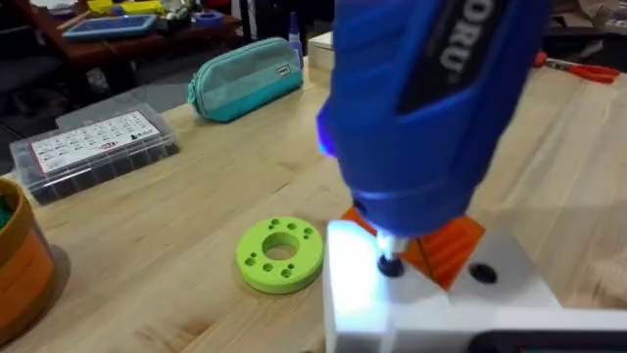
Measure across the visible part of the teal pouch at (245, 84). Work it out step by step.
Physical size ≈ 10.0 cm
Opposite edges: (230, 52), (257, 107)
Size in pixels = √((257 - 230)² + (107 - 52)²) = 61 px
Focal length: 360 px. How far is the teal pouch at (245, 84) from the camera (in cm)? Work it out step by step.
Depth = focal length × physical size / size in pixels = 360 × 10.0 / 61 = 59.0 cm
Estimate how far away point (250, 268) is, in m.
0.340
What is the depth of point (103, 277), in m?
0.360
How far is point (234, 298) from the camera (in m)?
0.337
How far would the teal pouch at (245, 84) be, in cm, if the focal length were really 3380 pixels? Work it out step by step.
Depth = focal length × physical size / size in pixels = 3380 × 10.0 / 61 = 554.1 cm
